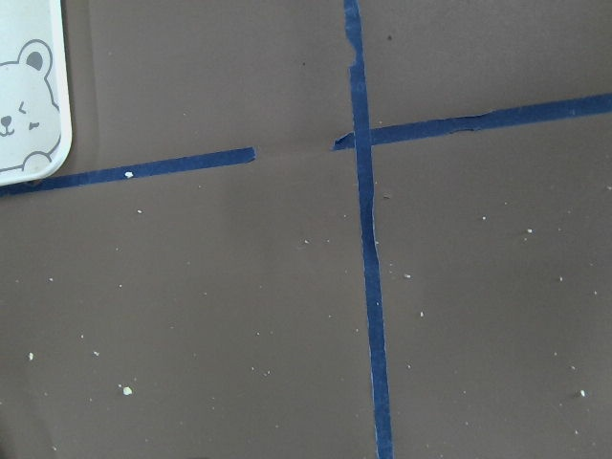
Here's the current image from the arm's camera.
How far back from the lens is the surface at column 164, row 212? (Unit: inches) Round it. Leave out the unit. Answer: 12
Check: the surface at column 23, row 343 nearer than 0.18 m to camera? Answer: nope
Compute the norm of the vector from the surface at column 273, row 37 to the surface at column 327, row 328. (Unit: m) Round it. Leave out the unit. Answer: 0.19
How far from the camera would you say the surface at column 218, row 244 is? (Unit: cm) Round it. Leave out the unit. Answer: 30
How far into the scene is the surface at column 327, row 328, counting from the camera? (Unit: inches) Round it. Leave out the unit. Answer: 11
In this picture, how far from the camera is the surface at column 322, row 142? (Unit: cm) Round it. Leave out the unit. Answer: 28
